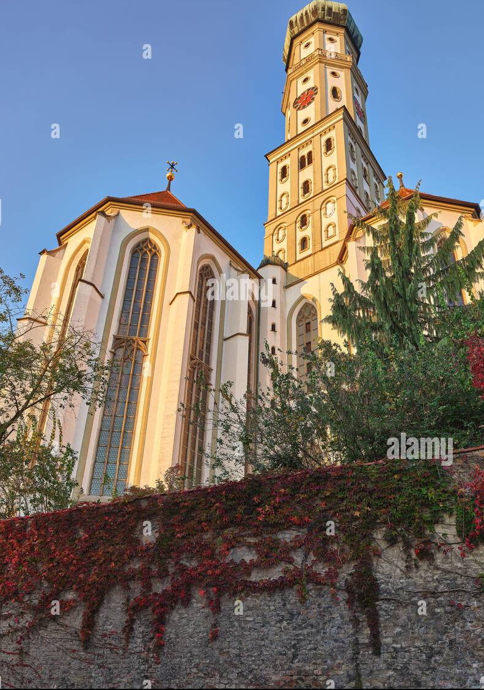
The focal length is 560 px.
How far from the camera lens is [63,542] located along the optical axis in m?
9.09

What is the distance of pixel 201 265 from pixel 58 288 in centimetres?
560

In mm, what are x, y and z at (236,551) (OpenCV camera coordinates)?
(-84, 2935, 8142)

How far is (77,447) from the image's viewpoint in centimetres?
1654

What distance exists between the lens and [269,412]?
11422 millimetres

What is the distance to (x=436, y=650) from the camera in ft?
22.0

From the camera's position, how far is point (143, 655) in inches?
306

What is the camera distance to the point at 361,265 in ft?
69.4

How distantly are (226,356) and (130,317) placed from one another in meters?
3.92

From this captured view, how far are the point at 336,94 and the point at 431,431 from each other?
33434 mm

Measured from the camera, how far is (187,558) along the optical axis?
8.32m

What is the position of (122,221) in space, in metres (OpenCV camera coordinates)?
(-4.60, -4.76, 21.38)

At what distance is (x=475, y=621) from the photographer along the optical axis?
671 cm

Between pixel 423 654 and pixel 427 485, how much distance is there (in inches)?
78.3

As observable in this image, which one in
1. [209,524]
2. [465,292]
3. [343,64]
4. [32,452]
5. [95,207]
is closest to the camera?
[209,524]

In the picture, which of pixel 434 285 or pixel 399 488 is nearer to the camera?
pixel 399 488

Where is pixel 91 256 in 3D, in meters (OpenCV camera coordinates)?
(-5.30, -3.11, 19.61)

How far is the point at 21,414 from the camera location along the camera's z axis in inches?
541

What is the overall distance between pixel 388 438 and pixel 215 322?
1320 cm

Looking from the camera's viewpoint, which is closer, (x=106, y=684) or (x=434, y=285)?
(x=106, y=684)

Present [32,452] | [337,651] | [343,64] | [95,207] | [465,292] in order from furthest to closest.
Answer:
[343,64] > [95,207] > [465,292] > [32,452] > [337,651]

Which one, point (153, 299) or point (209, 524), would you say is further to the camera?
point (153, 299)

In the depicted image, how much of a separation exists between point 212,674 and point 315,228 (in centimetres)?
2462
